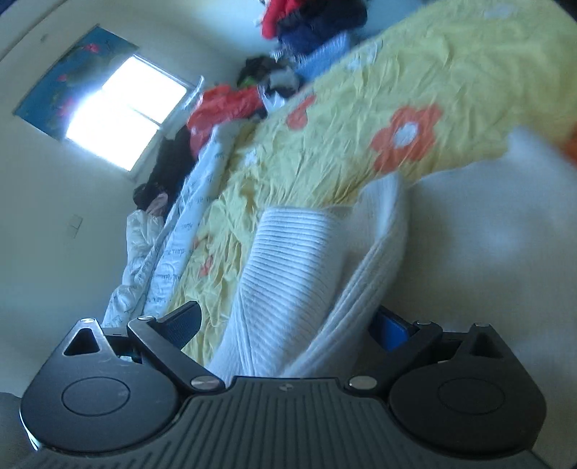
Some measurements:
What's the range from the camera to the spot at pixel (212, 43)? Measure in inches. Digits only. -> 87.4
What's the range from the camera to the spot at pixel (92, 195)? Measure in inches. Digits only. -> 71.0
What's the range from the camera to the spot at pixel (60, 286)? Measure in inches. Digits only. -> 64.5
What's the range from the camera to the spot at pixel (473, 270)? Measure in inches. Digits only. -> 5.5
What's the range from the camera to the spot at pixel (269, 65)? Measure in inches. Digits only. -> 85.1
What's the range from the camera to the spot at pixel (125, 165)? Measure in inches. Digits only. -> 76.7
